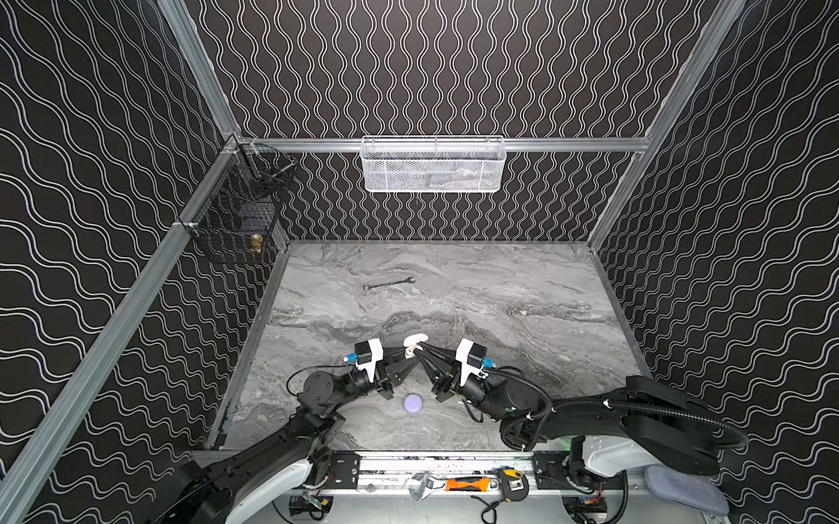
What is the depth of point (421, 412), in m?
0.845
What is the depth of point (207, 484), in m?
0.449
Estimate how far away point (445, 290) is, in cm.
110.1
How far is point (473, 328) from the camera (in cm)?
99.9
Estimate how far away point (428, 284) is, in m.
1.110
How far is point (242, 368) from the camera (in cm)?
97.1
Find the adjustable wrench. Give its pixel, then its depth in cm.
(418, 484), 74.0 cm
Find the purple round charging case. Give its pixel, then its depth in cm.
(413, 402), 85.3 cm
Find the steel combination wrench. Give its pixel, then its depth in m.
(408, 278), 1.122 m
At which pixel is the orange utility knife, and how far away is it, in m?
(484, 484), 0.735 m
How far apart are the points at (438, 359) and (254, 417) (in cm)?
56.0
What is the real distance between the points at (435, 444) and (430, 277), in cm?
52.2
